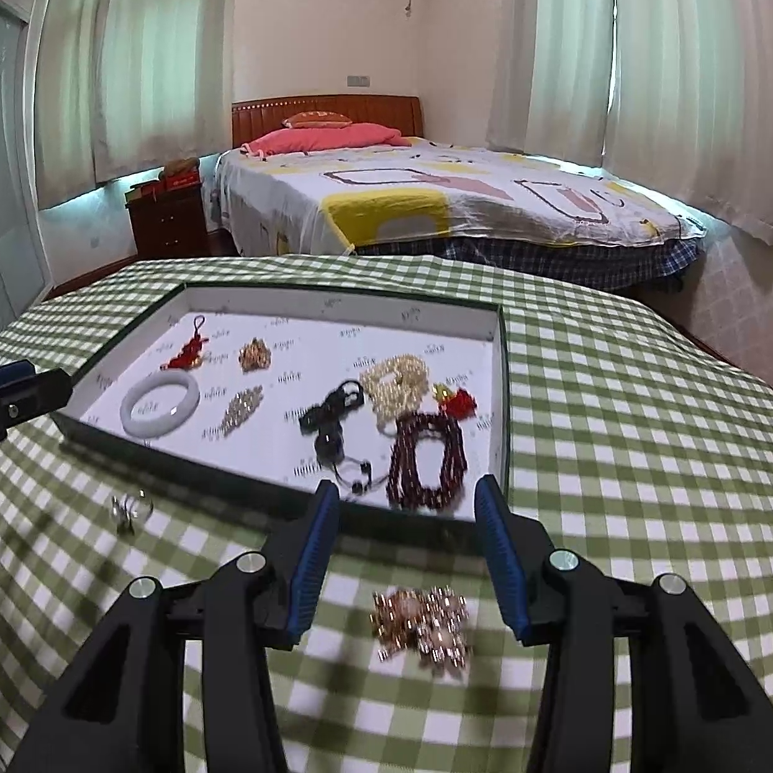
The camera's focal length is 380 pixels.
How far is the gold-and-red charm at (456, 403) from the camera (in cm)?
26.2
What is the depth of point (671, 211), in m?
1.089
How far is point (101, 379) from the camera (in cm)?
25.4
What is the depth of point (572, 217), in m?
0.768
